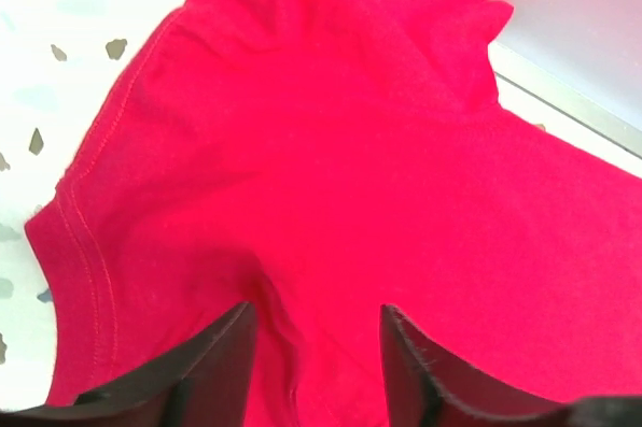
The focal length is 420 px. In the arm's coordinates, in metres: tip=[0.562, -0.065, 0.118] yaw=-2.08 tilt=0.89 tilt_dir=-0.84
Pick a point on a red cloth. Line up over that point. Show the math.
Red cloth: pixel (305, 152)
Going straight down, the gripper lands at: (258, 282)
Error right in the picture ≈ 0.027 m
Error up in the picture ≈ 0.077 m
Picture right, in the arm's axes = (cos(yaw), sin(yaw)) = (cos(-2.08), sin(-2.08)) = (-0.487, -0.873)
Picture up, in the arm's axes = (-sin(yaw), cos(yaw)) = (0.873, -0.487)
Move = error right · picture right + error up · picture up = 0.027 · (-0.487, -0.873) + 0.077 · (0.873, -0.487) = (0.054, -0.061) m
New position = tip + move = (0.562, -0.065) + (0.054, -0.061) = (0.616, -0.126) m
Length of the move = √(0.054² + (-0.061)²) = 0.081 m
Lined up to begin with (within 0.02 m)? 0.081 ≥ 0.02, so no
